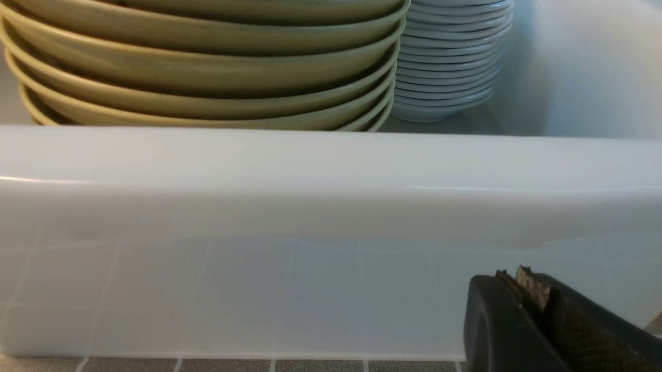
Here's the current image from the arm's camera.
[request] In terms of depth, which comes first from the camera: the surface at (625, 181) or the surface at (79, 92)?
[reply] The surface at (625, 181).
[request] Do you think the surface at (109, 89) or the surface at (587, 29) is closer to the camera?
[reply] The surface at (109, 89).
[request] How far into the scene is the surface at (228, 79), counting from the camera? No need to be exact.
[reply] 0.18 m.
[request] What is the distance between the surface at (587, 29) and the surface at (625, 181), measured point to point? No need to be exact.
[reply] 0.23 m.
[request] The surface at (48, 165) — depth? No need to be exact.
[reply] 0.11 m.
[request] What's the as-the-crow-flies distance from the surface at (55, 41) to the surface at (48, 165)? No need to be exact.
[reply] 0.08 m.
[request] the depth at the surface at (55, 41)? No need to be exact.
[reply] 0.17 m.
